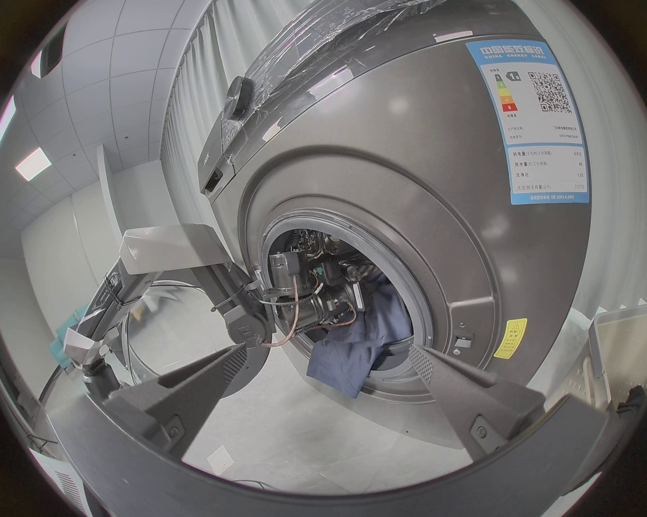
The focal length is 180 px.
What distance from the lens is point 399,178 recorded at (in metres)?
0.121

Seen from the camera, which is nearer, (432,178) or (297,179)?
(432,178)

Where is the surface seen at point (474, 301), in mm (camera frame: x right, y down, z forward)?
(132, 38, 122)

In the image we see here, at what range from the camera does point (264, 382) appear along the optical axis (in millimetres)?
660

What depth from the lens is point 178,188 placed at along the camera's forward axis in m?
2.264

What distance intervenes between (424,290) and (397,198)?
3.57 inches

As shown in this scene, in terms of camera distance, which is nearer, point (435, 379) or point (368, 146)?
point (435, 379)

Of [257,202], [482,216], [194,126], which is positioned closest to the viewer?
[482,216]

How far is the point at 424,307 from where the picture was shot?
155 mm

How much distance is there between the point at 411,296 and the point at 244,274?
343 millimetres

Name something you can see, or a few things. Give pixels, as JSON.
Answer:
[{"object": "tiled ceiling", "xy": [88, 80]}]

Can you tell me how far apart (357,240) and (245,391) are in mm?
864

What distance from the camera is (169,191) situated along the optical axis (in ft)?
9.498

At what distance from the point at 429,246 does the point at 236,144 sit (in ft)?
0.886

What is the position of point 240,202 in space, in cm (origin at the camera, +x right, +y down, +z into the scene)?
(-14.5, -9.6, 27.9)

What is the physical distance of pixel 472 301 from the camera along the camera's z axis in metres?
0.122

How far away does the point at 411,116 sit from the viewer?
8.9cm

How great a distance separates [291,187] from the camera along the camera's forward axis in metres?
0.201
